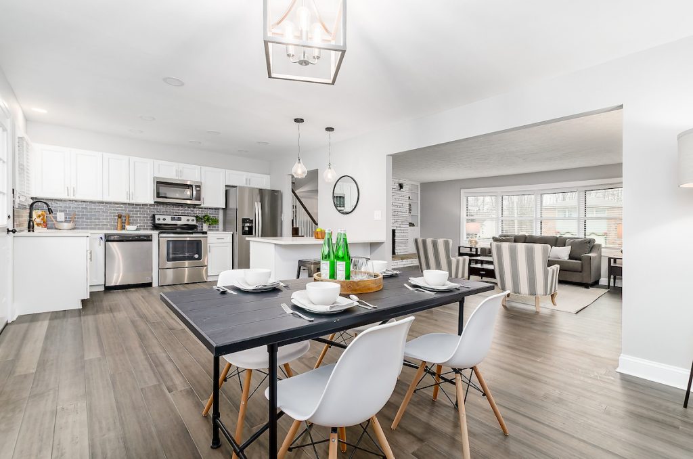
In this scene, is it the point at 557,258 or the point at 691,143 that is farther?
the point at 557,258

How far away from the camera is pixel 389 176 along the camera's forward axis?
4707 millimetres

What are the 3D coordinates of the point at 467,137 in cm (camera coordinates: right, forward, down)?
(135, 370, -102)

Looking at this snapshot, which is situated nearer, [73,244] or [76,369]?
[76,369]

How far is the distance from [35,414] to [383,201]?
3876 millimetres

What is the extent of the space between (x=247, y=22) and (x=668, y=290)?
350 centimetres

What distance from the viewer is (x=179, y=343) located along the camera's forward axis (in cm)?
287

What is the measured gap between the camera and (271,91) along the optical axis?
3.44 meters

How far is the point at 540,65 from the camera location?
2.80 m

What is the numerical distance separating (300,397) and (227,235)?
17.7 ft

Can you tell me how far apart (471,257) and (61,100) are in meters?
7.30

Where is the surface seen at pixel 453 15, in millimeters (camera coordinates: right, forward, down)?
(690, 2164, -1382)

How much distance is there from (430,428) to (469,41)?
8.44 feet

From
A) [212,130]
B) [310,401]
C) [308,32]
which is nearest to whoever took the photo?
[310,401]

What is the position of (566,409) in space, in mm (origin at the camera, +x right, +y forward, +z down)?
(1266, 1927, 1035)

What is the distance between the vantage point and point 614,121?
418 centimetres

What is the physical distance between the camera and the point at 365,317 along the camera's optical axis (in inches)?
51.6

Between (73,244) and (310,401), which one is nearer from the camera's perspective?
(310,401)

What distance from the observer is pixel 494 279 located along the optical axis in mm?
6504

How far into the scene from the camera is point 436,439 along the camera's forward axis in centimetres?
165

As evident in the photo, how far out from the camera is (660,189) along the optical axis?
242cm

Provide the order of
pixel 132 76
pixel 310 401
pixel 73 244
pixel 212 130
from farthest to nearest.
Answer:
1. pixel 212 130
2. pixel 73 244
3. pixel 132 76
4. pixel 310 401

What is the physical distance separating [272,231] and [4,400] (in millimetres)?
4814
